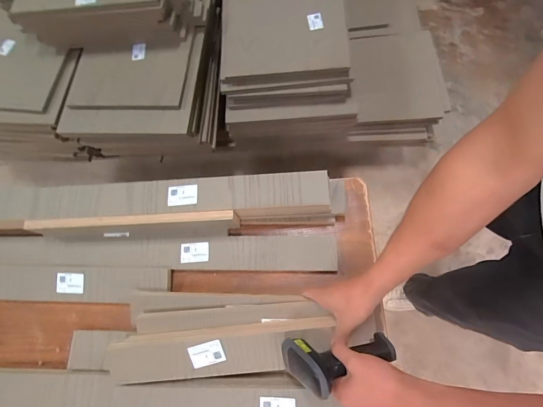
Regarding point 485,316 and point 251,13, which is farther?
point 251,13

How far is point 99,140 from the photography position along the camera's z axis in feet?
3.09

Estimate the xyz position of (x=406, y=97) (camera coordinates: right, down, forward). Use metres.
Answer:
(0.494, -0.388, 1.137)

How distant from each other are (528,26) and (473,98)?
383 millimetres

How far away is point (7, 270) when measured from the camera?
0.67 m

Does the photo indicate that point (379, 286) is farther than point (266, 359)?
No

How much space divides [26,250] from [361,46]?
3.976 feet

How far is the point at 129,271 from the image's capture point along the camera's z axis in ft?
2.13

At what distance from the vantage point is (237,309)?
22.90 inches

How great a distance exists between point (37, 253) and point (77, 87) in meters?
0.49

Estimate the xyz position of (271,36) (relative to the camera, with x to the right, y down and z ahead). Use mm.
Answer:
(-1, -607, 1126)

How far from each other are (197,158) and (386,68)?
2.785 ft

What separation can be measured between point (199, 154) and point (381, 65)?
32.15 inches

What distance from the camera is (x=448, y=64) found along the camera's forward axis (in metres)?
1.38

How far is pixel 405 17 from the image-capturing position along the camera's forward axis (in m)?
1.56

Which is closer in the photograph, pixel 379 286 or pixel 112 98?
pixel 379 286

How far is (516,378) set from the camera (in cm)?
101.3

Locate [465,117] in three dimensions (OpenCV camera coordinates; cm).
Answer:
(78.4, -34.7, 125.4)

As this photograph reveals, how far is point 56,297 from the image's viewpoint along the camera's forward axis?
2.124 ft

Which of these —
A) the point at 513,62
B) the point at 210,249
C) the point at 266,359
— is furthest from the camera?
the point at 513,62

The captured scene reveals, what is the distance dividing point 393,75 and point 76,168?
1.39 m

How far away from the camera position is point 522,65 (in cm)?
132.6

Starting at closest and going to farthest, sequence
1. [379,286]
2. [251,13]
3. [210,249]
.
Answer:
[379,286], [210,249], [251,13]
